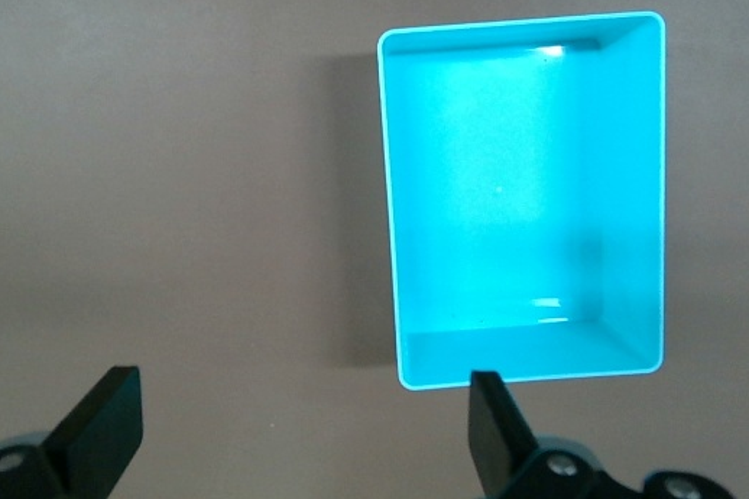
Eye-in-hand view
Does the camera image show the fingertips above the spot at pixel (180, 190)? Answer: No.
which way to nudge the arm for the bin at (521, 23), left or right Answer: Right.
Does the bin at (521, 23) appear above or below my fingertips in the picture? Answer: Above.
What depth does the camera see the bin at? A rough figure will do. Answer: Roughly 47 centimeters.
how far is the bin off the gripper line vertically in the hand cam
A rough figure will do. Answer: 15 centimeters up.
